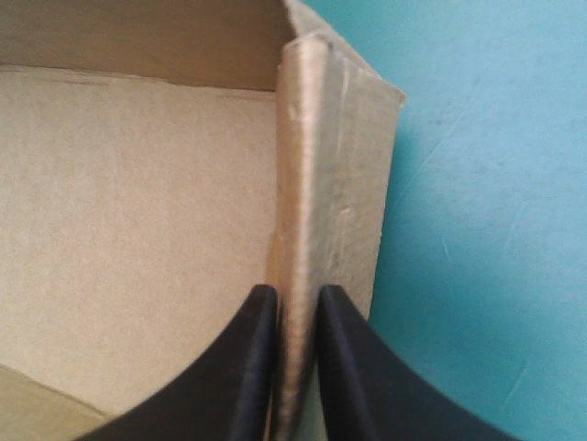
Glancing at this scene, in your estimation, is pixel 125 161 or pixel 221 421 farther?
pixel 125 161

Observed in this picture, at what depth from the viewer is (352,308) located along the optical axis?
104mm

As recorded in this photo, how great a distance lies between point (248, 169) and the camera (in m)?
0.221

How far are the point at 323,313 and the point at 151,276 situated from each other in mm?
161

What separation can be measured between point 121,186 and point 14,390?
135mm

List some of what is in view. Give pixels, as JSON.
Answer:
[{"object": "doubled wall", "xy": [307, 183]}]

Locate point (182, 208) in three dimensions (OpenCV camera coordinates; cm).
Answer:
(-5.8, 0.5, 23.6)

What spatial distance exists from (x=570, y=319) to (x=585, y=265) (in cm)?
2.2

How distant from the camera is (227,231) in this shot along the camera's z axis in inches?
8.91

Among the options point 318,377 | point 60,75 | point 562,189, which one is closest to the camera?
point 318,377

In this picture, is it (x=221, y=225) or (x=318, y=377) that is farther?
(x=221, y=225)

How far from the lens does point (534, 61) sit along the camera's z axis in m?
0.194

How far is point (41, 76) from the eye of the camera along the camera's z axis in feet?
0.871

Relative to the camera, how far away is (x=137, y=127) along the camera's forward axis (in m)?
0.243

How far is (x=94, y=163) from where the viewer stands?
255 millimetres

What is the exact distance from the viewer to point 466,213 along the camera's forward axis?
195 mm

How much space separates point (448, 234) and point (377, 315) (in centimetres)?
4.7

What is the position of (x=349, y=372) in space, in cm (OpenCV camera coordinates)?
(1.0, 3.0, 7.9)
